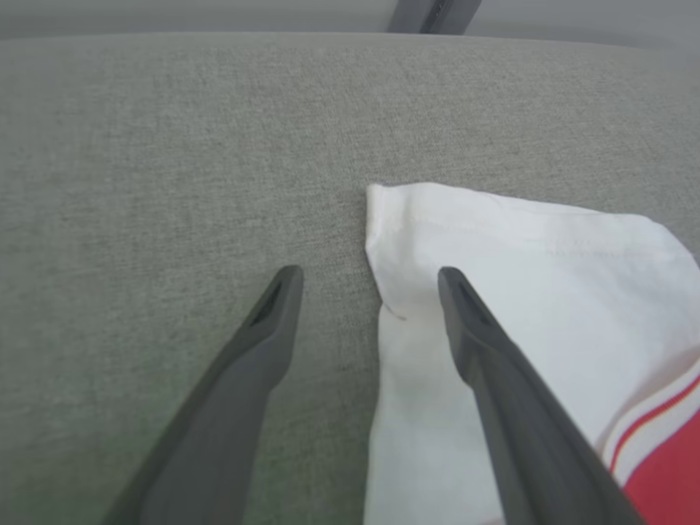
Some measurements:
1. What distance is point (56,63) from the camera at?
Somewhere near 147 millimeters.
2. What distance is the white sleeve at (537,277) from the camera at?
Somewhere near 138 millimeters.
3. What distance is point (507,442) from the camera at?
Somewhere near 62 millimeters.
